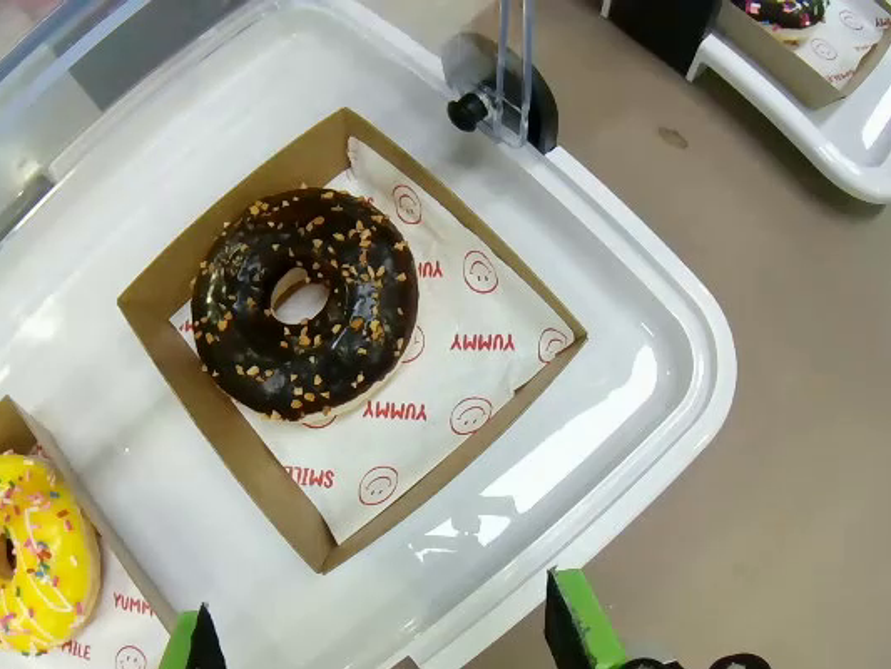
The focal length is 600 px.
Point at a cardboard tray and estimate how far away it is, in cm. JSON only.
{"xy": [761, 45], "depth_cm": 21.9}
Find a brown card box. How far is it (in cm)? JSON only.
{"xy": [315, 158], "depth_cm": 24.4}
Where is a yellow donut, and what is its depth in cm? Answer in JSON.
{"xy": [10, 502], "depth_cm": 23.0}
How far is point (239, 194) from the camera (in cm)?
23.9
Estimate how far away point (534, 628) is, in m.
0.229
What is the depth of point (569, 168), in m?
0.224
